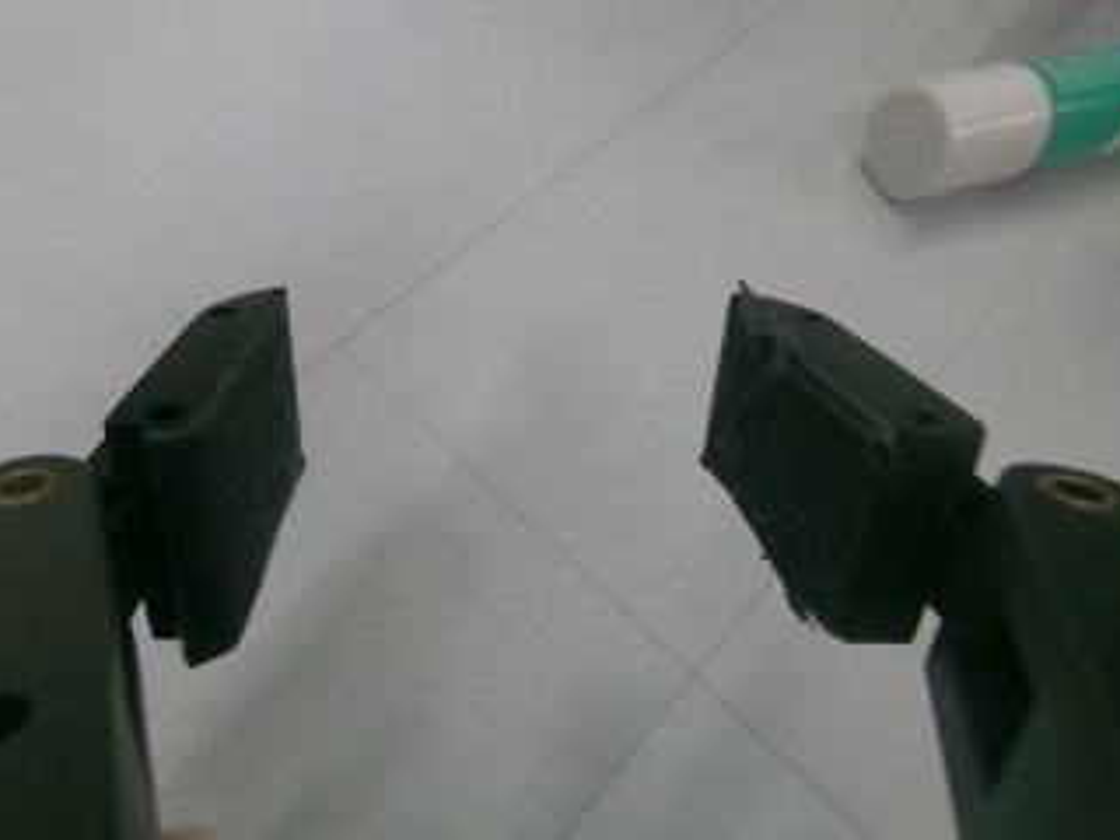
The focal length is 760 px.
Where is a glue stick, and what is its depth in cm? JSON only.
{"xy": [971, 127], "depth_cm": 15.9}
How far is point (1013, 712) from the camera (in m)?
0.065
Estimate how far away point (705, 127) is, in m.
0.191
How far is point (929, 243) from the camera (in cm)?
17.5
